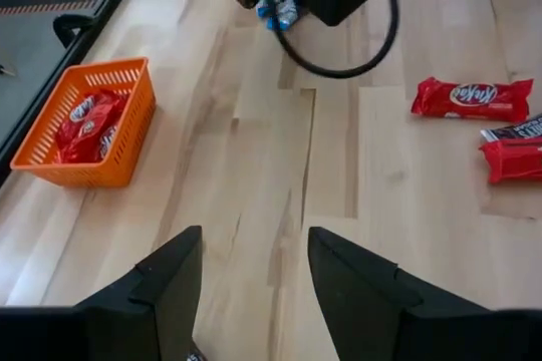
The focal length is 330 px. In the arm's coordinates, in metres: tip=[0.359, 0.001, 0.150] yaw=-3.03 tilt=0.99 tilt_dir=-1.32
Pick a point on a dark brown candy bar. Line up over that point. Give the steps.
Dark brown candy bar: pixel (530, 129)
Going straight down, the gripper lands at: (288, 335)
Gap right in the picture ~ 0.214 m
Gap up in the picture ~ 0.141 m
Picture right, in the arm's axes = (cos(yaw), sin(yaw)) = (cos(-3.03), sin(-3.03)) = (-0.994, -0.111)
Picture up, in the arm's axes = (-sin(yaw), cos(yaw)) = (0.111, -0.994)
Move = gap right * picture right + gap up * picture up = 0.214 * (-0.994, -0.111) + 0.141 * (0.111, -0.994) = (-0.197, -0.164) m
Goal = tip + move = (0.359, 0.001) + (-0.197, -0.164) = (0.162, -0.163) m
Distance to move = sqrt((-0.197)**2 + (-0.164)**2) = 0.256 m
Lined up before moving (within 0.02 m)? 0.256 >= 0.02, so no
